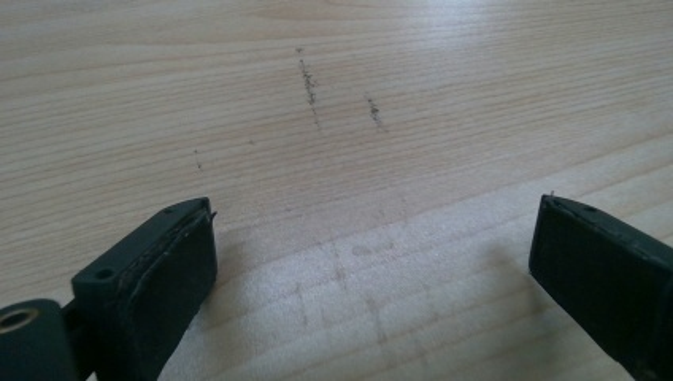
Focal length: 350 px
Looking through the camera, the surface at (473, 189) is about 11 centimetres away.
In the depth comparison of the surface at (427, 62) and the surface at (389, 310), the closer one is the surface at (389, 310).
Along the optical axis, the surface at (264, 35) is offset behind the surface at (403, 304) by 5 centimetres.
Of the two, the surface at (175, 92) and the surface at (219, 230), the one nearest the camera is the surface at (219, 230).
As the crow flies, the surface at (219, 230) to the surface at (389, 310) is 6 centimetres.
The 3D distance between the surface at (403, 304) and the surface at (427, 62) comes to 9 centimetres.
